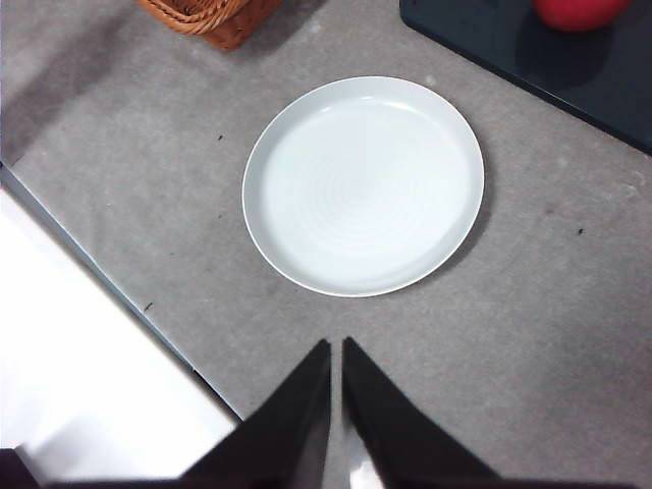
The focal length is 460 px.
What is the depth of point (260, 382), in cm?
33.3
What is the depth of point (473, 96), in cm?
37.4
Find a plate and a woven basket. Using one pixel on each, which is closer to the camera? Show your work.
Plate: at (363, 183), depth ≈ 36.5 cm
Woven basket: at (225, 22), depth ≈ 40.2 cm
Comparison: 36.5 < 40.2
Answer: plate
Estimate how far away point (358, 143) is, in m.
0.38
